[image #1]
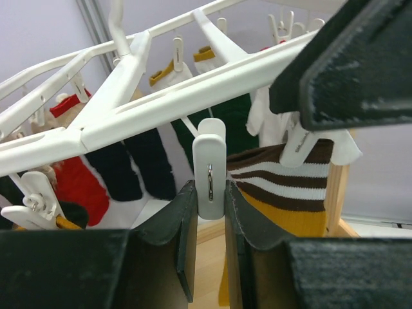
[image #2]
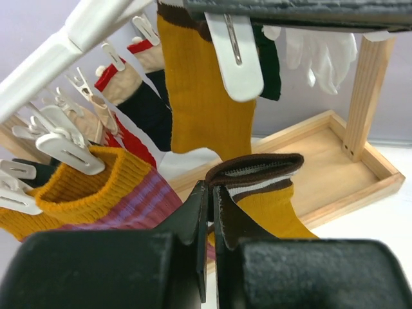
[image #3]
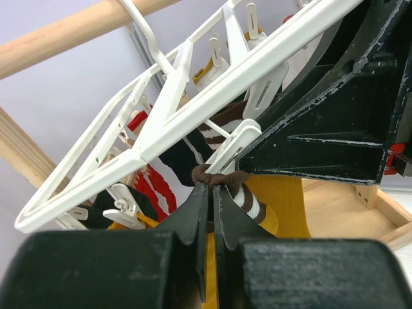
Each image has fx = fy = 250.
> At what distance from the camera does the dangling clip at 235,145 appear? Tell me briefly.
The dangling clip at 235,145 sits 15.4 centimeters from the camera.
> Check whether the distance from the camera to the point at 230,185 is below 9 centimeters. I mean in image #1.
No
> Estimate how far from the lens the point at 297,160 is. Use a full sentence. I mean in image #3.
Seen from the camera, the point at 297,160 lies at a depth of 14.5 centimeters.
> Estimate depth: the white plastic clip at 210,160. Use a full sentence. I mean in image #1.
From where the picture was taken, the white plastic clip at 210,160 is about 11.1 centimeters away.
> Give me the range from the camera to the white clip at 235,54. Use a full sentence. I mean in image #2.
The distance from the camera to the white clip at 235,54 is 9.6 centimeters.
